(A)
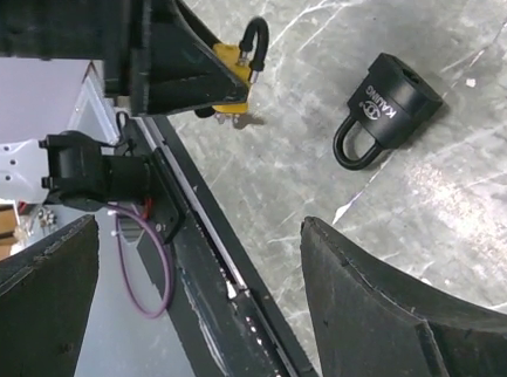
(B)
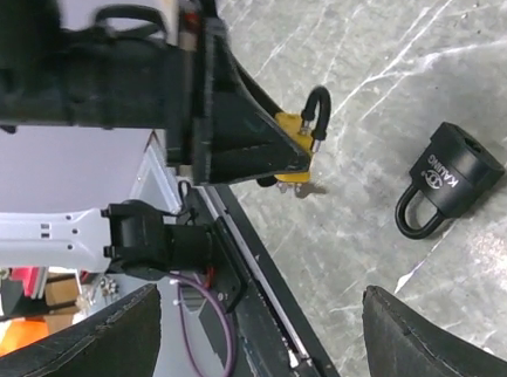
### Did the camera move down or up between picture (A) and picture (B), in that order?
up

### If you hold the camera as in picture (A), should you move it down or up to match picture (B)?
up

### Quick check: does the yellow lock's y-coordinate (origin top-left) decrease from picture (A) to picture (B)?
no

